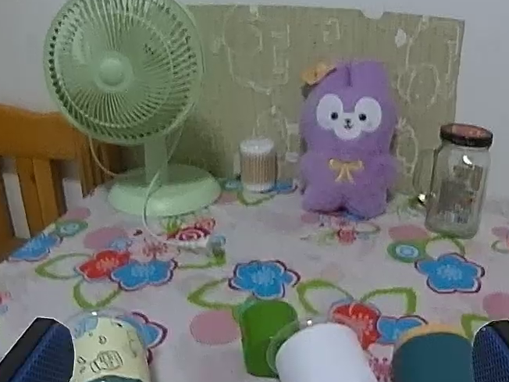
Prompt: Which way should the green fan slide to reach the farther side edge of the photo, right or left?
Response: Right

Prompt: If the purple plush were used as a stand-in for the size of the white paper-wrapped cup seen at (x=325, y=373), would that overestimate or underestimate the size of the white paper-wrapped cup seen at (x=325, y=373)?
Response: Overestimate

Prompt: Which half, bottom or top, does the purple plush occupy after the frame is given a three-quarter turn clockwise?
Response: Top

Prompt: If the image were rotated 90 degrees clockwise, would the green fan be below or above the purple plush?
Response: Above

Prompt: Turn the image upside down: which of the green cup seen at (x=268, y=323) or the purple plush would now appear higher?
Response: The green cup

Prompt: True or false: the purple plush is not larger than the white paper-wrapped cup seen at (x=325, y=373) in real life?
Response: False

